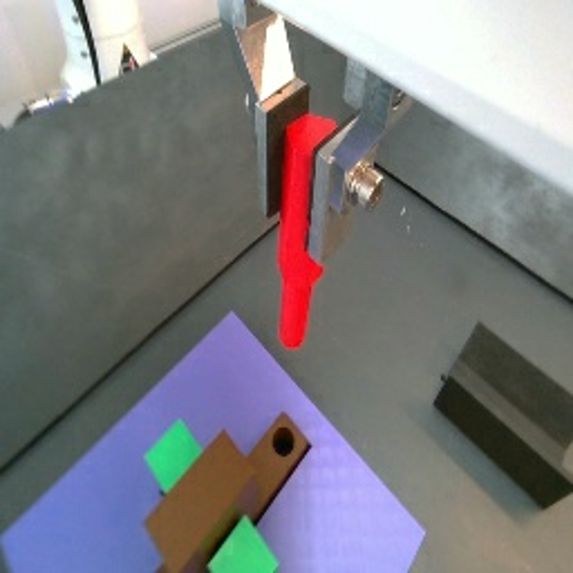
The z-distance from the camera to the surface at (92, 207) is 37.6 cm.
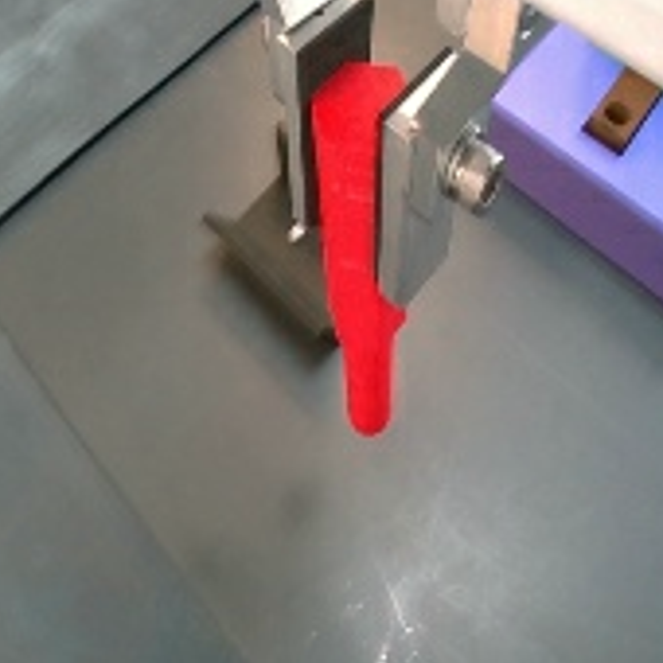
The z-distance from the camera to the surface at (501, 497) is 40.0 cm.
